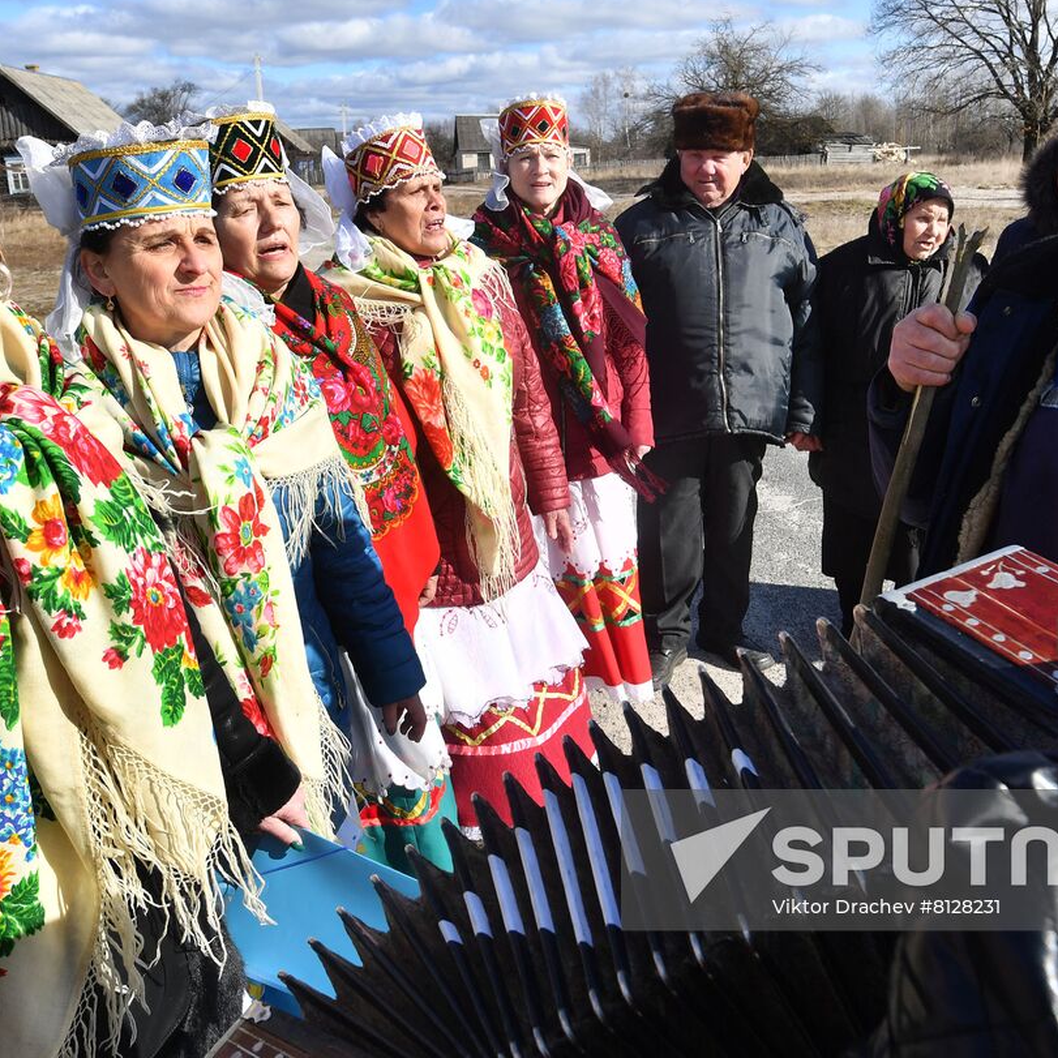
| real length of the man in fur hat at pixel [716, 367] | 5 ft |
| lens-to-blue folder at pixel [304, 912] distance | 5 ft |
